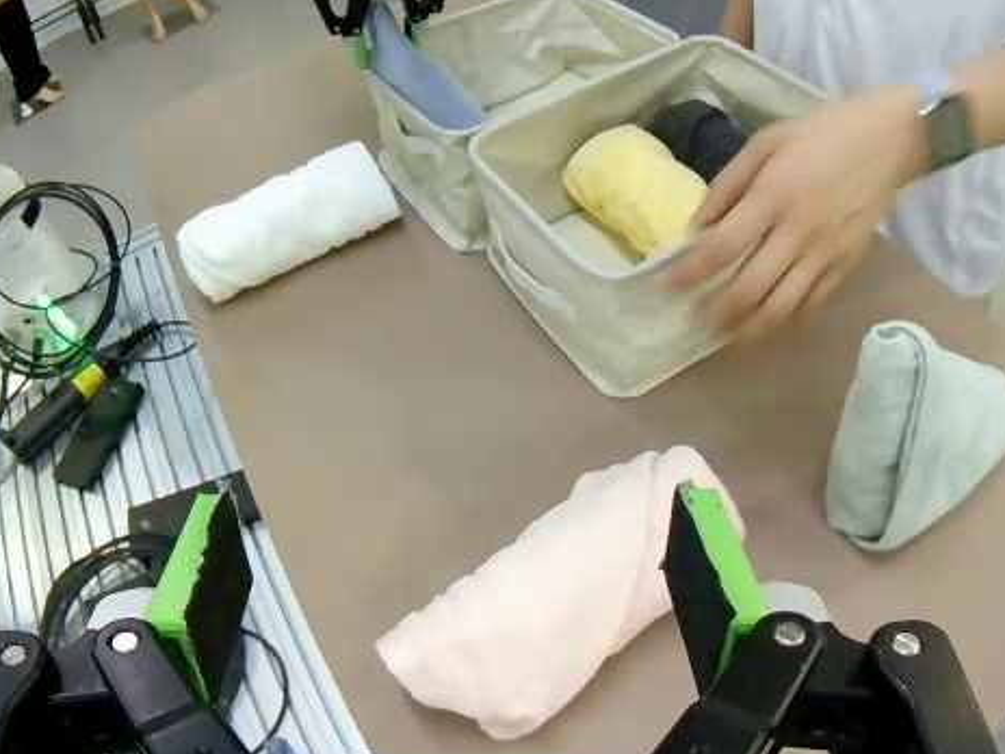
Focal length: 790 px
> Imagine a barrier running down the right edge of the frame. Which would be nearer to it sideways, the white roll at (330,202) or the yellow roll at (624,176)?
The yellow roll
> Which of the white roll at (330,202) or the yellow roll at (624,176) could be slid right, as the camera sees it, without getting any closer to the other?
The yellow roll
